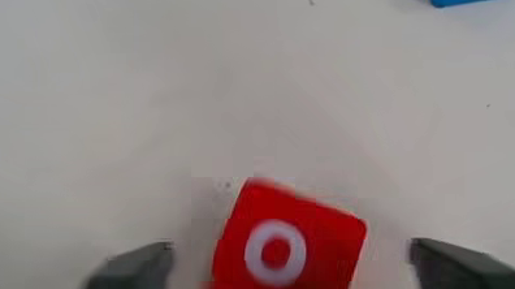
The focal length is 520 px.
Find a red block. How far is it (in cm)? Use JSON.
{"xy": [288, 251], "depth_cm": 11.7}
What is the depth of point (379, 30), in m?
0.179
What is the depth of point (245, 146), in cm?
15.3
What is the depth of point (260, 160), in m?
0.149
